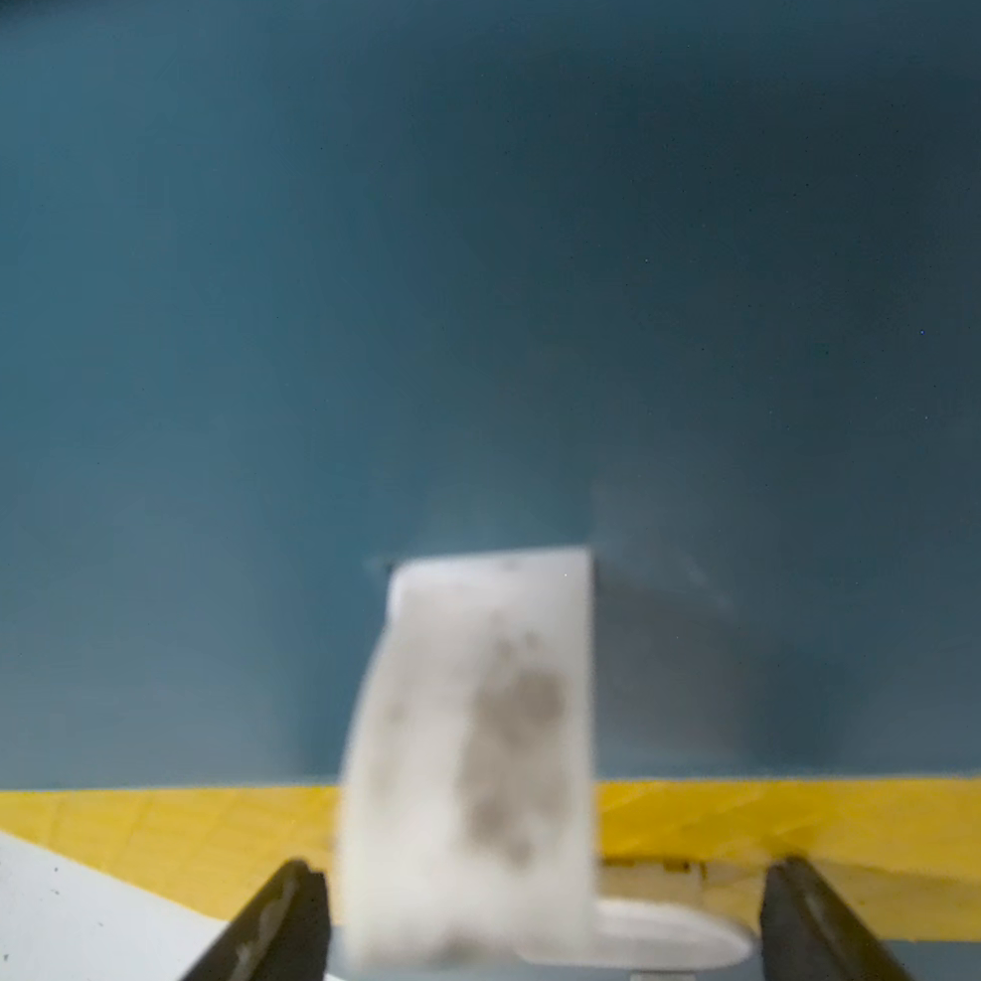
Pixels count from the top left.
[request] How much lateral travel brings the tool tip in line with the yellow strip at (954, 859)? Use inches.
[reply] Right 2.1 in.
